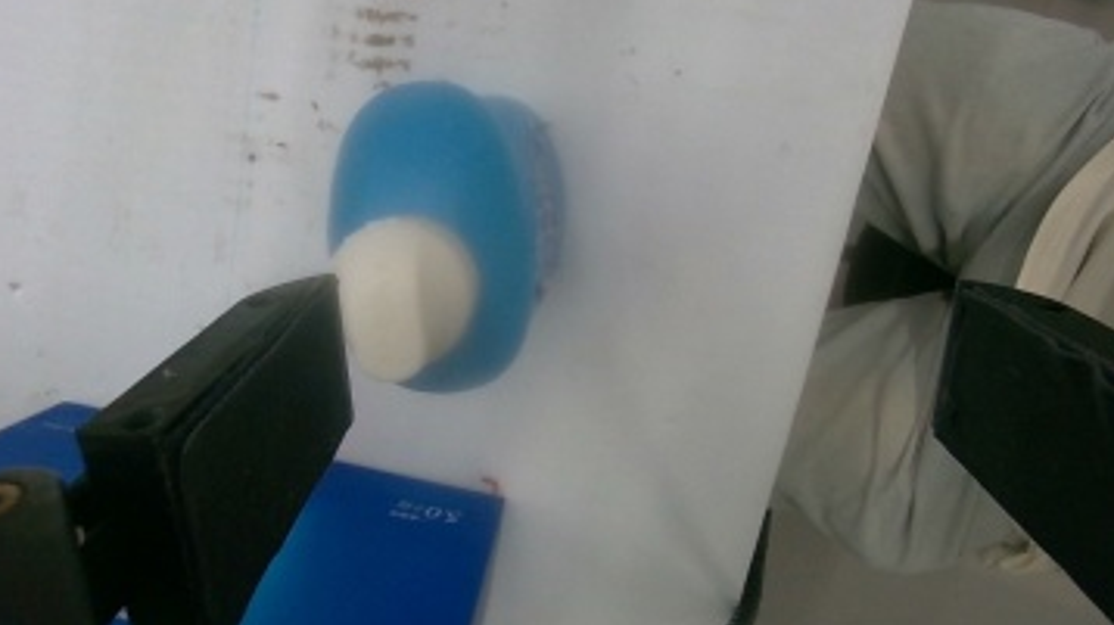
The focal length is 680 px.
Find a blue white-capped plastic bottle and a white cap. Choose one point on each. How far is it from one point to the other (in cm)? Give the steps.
Blue white-capped plastic bottle: pixel (446, 194), depth ≈ 16.1 cm
White cap: pixel (406, 268), depth ≈ 14.3 cm
Gap in the image plane ≈ 1.8 cm
Depth gap = 16.1 - 14.3 = 1.8 cm
Straight-line distance = √(gap in the image plane² + depth gap²) = √(1.8² + 1.8²) = 2.5 cm
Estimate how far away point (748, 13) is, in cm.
30.8
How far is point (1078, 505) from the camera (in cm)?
7.2
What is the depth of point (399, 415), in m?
0.351
